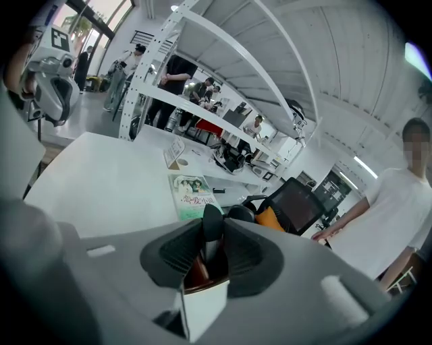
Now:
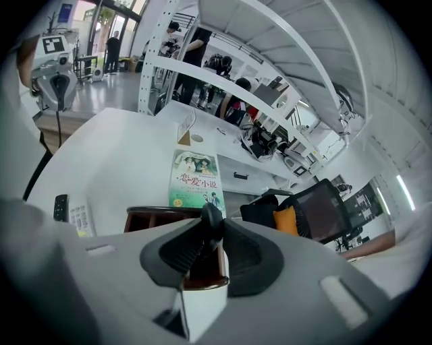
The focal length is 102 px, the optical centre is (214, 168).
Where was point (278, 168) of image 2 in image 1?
[249, 177]
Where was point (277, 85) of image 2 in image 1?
[242, 110]
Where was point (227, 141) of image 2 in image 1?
[204, 161]
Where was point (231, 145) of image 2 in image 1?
[207, 164]
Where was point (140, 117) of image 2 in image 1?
[123, 143]
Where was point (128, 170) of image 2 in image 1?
[131, 199]
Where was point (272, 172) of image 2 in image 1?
[244, 181]
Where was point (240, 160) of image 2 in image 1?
[217, 176]
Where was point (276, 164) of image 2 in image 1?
[246, 174]
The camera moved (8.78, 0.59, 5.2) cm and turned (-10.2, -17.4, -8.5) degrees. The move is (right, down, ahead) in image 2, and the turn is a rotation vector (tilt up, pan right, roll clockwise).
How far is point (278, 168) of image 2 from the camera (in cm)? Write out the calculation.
Match in image 1: (249, 177)
Lens distortion: too large to triangulate
Depth by eye ~ 101.4 cm
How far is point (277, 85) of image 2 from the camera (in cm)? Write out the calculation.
Match in image 1: (242, 110)
Lens distortion: too large to triangulate
Depth by eye ~ 45.6 cm
